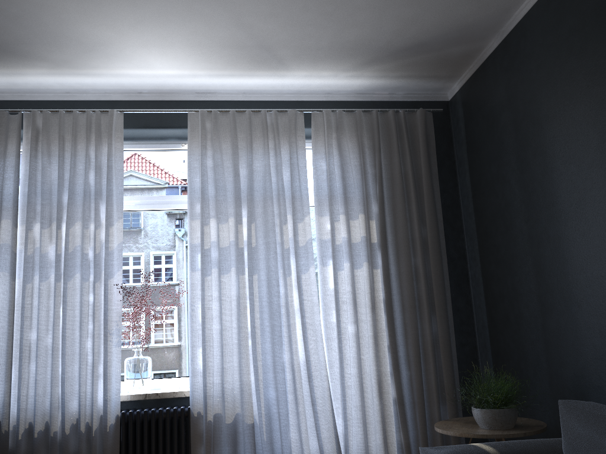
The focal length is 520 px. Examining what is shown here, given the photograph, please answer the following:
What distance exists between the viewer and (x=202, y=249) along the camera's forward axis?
3531 millimetres

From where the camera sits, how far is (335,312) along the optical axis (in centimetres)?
360

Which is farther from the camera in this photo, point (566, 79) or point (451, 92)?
point (451, 92)

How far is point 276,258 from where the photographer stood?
3.57 metres

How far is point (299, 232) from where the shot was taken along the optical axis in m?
3.63

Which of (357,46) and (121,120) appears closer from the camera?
(357,46)

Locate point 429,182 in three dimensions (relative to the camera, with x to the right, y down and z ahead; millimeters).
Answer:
(928, -388, 3835)

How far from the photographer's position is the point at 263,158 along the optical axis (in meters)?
3.75

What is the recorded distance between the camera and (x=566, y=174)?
277cm

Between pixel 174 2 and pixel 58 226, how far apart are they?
5.30ft

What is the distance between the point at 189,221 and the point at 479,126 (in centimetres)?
215

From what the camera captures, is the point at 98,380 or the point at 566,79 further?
the point at 98,380

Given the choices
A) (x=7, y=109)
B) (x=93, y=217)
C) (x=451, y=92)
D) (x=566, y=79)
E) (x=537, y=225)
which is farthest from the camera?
(x=451, y=92)

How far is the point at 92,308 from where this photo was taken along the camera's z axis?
3405 millimetres

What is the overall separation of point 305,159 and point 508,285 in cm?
163

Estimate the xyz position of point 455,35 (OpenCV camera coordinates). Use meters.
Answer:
(0.99, -1.29, 3.39)

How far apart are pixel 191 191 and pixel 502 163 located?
82.5 inches

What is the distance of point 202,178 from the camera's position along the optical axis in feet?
11.9

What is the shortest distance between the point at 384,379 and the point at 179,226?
73.6 inches

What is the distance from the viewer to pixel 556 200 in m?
2.87

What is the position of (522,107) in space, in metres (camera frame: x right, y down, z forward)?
(1.33, -0.77, 3.17)

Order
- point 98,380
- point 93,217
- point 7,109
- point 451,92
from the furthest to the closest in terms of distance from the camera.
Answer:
point 451,92, point 7,109, point 93,217, point 98,380

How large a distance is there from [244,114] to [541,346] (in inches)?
97.7
